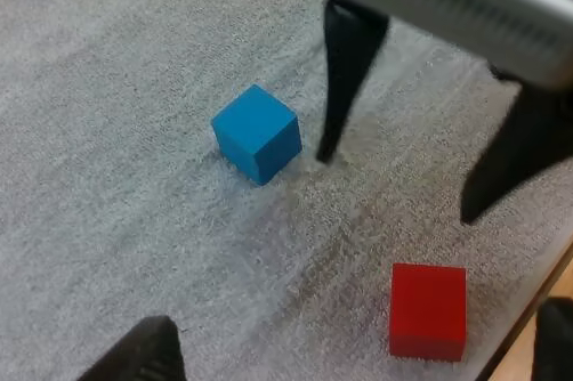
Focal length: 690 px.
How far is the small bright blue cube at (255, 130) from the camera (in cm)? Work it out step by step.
True span ≈ 5.2 cm
Opposite edges: (230, 105), (287, 162)
Apparent span = √((287 - 230)² + (162 - 105)²) = 81 px
Distance from the camera = focal length × true span / apparent span = 690 × 5.2 / 81 = 44.3 cm
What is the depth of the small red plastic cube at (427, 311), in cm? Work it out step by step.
True span ≈ 3.5 cm
Opposite edges: (391, 310), (465, 314)
Apparent span = √((465 - 391)² + (314 - 310)²) = 74 px
Distance from the camera = focal length × true span / apparent span = 690 × 3.5 / 74 = 32.6 cm
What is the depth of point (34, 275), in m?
0.43
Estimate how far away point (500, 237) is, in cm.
41.7
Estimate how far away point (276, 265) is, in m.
0.42
